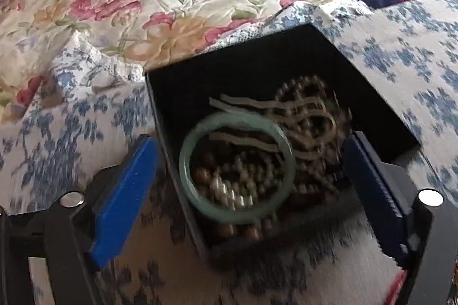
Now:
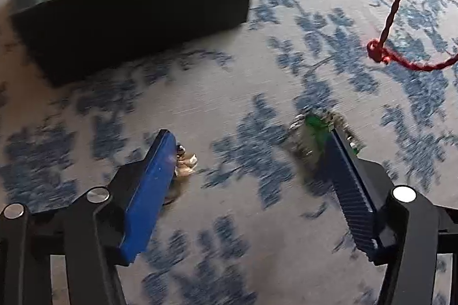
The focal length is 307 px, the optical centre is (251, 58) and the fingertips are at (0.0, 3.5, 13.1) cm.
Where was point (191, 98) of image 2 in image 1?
[354, 274]
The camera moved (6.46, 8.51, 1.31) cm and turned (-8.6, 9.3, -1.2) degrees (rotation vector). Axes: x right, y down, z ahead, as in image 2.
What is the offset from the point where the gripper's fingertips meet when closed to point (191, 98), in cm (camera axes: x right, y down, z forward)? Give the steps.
Same point in image 1: (354, 274)
Lens distortion: too large to triangulate
Depth: about 15.4 cm
Right of the camera = (x - centre x) * depth / focal length = (191 - 251) * 15.4 / 307 = -3.0 cm
Down from the camera = (y - centre y) * depth / focal length = (98 - 58) * 15.4 / 307 = 2.0 cm
From the fingertips = (right, down, depth) - fingertips = (-3.0, 2.0, 15.4) - (0.0, 3.5, 13.1) = (-3.0, -1.5, 2.3) cm
Would the fingertips close on that exact spot? no
